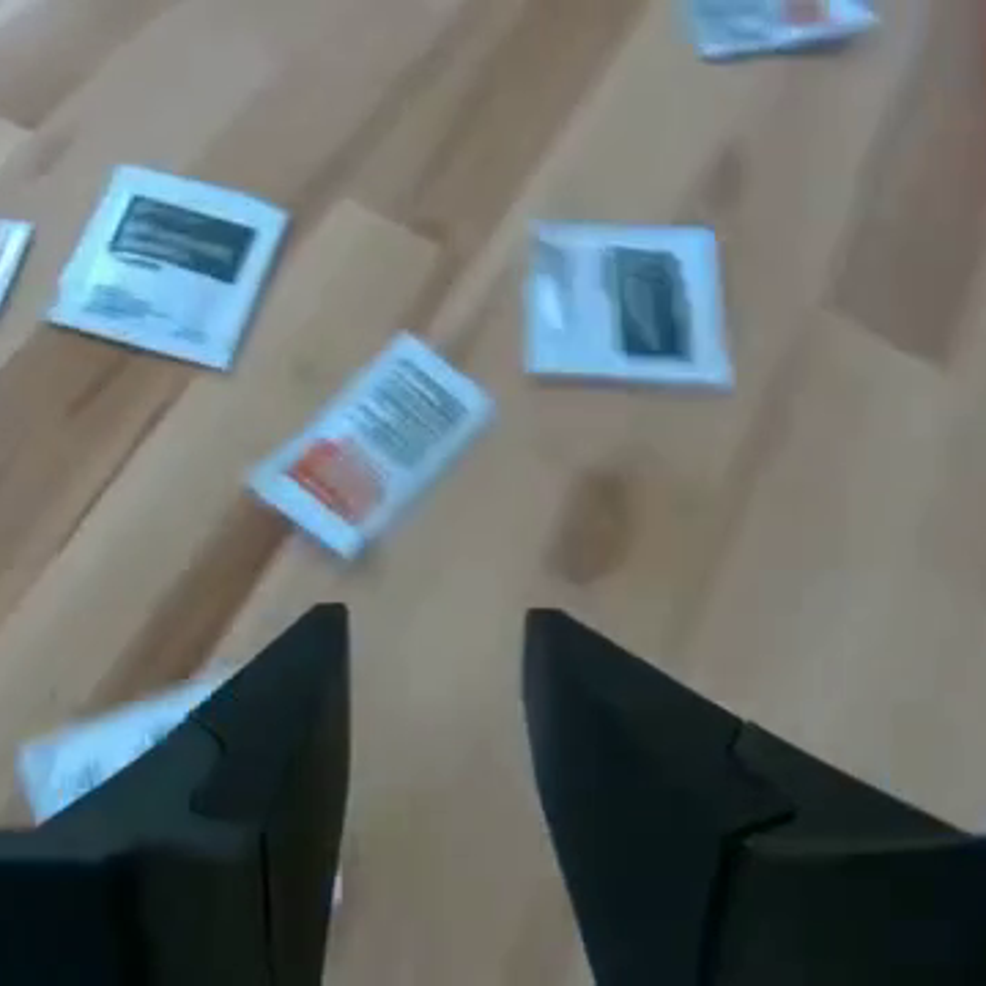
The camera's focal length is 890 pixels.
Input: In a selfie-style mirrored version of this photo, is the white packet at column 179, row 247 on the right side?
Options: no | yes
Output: yes
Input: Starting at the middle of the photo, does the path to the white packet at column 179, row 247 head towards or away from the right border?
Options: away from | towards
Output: away from
